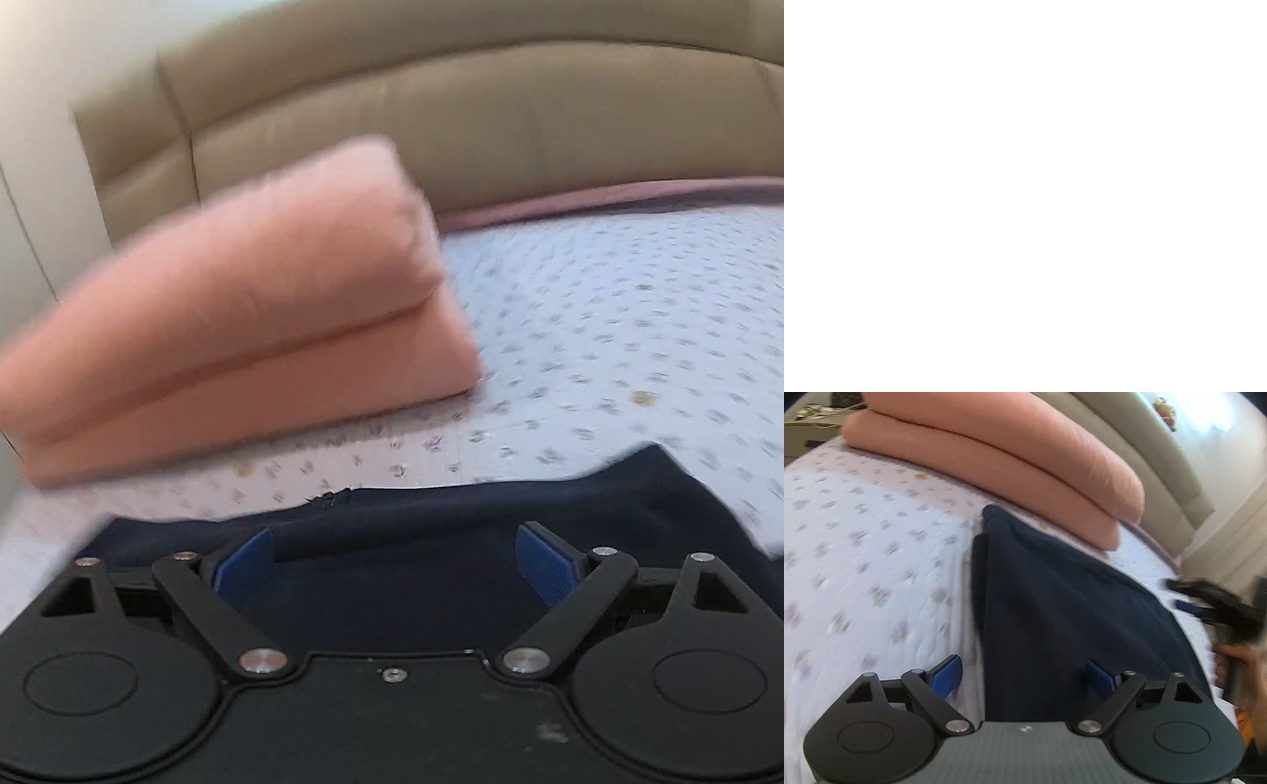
Measured from the camera, point (1029, 470) is 31.6 centimeters away.
Between the lilac flower-print quilted bed located at (860, 561) and the folded salmon-pink duvet located at (995, 455), the one that comes first in depth is the lilac flower-print quilted bed.
Along the camera's viewing axis, the beige padded headboard located at (1140, 443) is 78.7 centimeters out.
Out of point (919, 564) and point (1134, 440), closest to the camera is point (919, 564).
Along the camera's viewing axis, point (983, 668) is 14.6 centimeters out.
Of the pair point (969, 705) and point (917, 548), the one farther out is point (917, 548).
